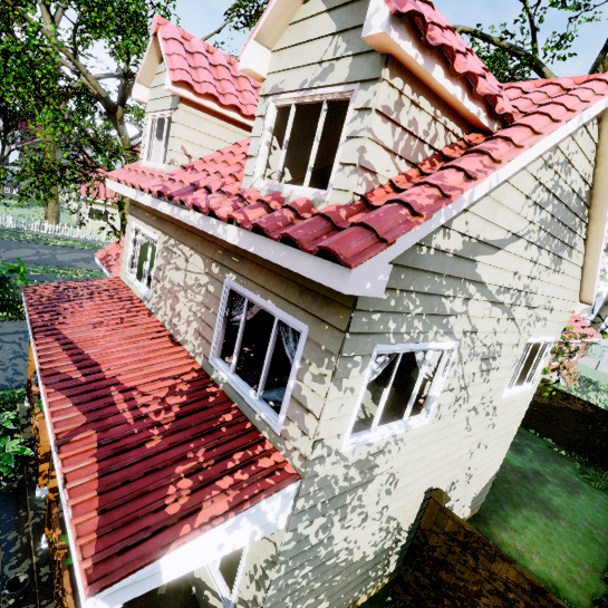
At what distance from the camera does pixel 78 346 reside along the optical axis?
605 centimetres

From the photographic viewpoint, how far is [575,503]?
11.5m

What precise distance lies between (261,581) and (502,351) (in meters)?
5.38

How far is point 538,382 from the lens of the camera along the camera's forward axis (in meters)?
8.95

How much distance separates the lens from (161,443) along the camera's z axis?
13.7 feet

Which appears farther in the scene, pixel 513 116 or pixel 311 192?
pixel 513 116

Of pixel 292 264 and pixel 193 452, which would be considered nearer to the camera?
pixel 292 264

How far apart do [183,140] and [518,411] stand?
9795 millimetres

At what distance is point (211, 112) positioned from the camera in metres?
7.30

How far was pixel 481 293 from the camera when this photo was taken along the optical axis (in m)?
5.07

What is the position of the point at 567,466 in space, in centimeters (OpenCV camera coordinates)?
(1058, 657, 1390)

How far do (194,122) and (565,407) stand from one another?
1807 centimetres

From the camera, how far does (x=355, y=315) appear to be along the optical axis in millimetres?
3486

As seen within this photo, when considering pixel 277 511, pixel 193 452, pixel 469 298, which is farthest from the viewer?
pixel 469 298

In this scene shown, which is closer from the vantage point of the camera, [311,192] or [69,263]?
[311,192]

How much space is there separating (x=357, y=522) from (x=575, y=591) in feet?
23.7

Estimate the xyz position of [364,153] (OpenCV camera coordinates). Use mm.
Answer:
(576, -1429, 3472)

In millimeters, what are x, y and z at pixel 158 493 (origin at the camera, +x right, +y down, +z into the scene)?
(-1459, 1915, 3526)

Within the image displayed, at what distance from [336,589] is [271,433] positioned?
333 centimetres

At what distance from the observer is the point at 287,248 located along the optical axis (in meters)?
3.45

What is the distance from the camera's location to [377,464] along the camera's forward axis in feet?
16.1

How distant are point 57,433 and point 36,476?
4.30 metres

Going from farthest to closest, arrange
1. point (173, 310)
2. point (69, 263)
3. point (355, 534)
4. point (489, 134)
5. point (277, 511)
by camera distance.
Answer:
point (69, 263), point (173, 310), point (355, 534), point (489, 134), point (277, 511)
